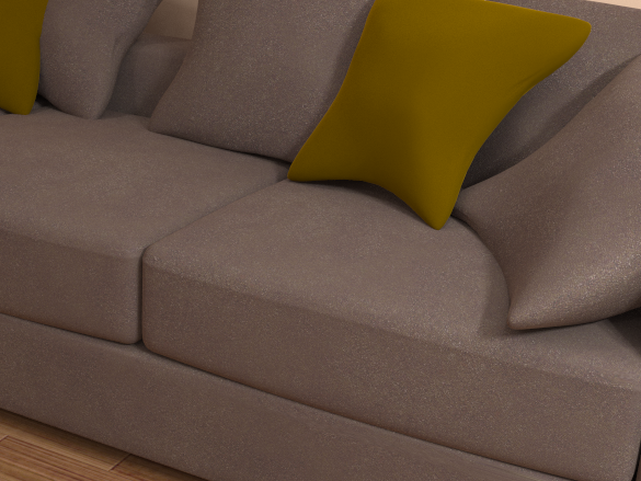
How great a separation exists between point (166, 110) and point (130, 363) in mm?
942

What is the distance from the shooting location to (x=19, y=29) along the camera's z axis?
2984 mm

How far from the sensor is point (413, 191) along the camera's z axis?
214 cm

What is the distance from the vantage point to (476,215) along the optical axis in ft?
6.81

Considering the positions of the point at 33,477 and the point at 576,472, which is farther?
the point at 33,477

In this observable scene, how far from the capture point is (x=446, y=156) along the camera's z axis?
6.96 ft

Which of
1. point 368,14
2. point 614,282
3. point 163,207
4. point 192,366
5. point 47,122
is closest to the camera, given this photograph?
point 614,282

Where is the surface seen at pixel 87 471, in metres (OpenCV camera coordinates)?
(-0.52, 0.51, 2.19)

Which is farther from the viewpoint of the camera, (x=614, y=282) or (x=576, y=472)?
(x=576, y=472)

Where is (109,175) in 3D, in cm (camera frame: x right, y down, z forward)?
(-51, -16, 234)

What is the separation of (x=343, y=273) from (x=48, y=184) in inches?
31.0

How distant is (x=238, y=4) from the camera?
2.65 metres

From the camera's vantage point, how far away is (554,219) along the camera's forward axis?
1750mm

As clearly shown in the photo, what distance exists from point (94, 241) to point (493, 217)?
0.83m

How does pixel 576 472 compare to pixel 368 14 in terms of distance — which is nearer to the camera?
pixel 576 472

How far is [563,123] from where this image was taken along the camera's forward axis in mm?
2212

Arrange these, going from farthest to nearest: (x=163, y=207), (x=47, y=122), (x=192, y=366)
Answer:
(x=47, y=122) > (x=163, y=207) > (x=192, y=366)

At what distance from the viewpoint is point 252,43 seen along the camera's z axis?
102 inches

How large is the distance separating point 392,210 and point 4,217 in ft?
2.82

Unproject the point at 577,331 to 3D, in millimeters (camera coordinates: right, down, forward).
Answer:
(459, 162, 1733)

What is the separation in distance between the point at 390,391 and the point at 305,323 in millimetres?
205

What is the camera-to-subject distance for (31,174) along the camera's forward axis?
90.7 inches

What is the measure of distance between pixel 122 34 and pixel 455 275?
156 cm
